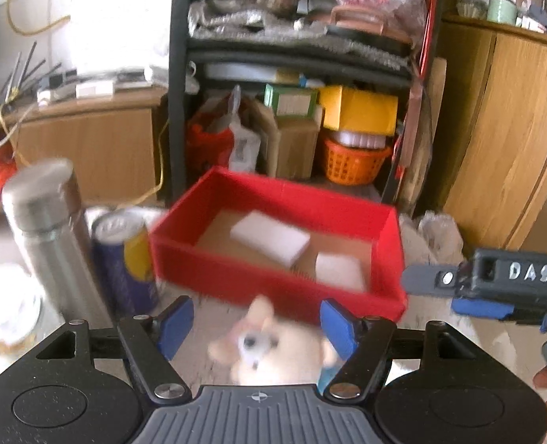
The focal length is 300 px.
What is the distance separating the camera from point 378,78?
1.918 ft

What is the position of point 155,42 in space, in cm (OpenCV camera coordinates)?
(-24.0, -38.2, 50.5)

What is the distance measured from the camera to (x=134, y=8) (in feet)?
2.140

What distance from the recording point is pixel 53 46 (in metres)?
0.685

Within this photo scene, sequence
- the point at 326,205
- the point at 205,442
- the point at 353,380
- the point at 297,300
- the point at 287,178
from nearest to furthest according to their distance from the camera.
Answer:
the point at 205,442
the point at 353,380
the point at 297,300
the point at 326,205
the point at 287,178

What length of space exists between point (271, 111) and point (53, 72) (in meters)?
0.636

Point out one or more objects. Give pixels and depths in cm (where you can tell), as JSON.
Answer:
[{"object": "cream plush toy", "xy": [272, 354], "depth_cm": 22.6}, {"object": "white-lidded jar", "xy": [2, 304]}, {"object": "red box", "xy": [260, 281], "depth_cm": 29.1}, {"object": "cluttered black shelf", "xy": [299, 66], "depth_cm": 56.7}, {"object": "steel flask", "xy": [45, 237], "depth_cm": 16.5}]

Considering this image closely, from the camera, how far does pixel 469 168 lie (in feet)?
2.370

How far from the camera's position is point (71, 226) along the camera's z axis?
7.14 inches

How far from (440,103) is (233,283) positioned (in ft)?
2.228

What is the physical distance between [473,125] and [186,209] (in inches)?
31.85

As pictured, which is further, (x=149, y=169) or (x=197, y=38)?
(x=149, y=169)

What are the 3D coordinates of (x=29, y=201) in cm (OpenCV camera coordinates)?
(-15.8, -1.6, 14.6)

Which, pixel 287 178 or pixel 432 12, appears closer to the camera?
pixel 432 12

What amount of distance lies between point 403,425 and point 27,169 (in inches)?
10.32

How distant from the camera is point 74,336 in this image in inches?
2.90

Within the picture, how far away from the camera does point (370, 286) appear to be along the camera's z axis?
14.39 inches

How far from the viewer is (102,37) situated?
0.682 meters
